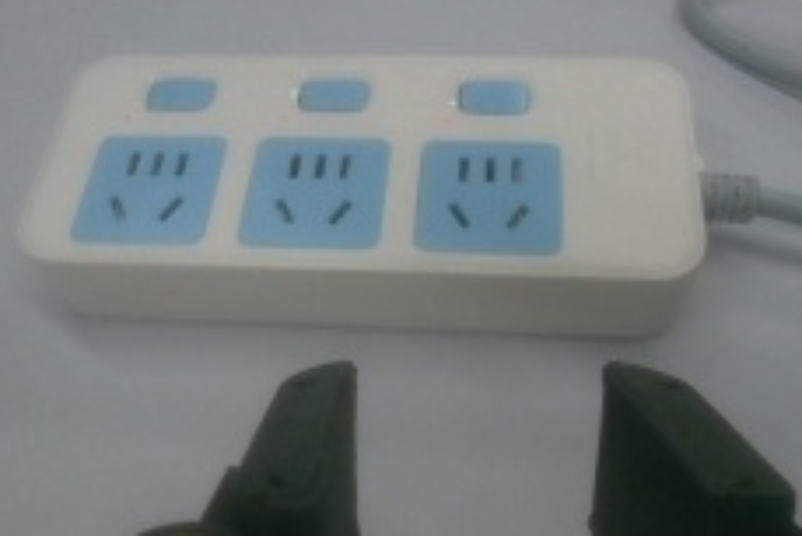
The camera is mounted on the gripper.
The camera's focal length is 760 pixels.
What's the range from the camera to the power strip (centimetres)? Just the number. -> 18.5
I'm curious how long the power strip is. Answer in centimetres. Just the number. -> 16.4
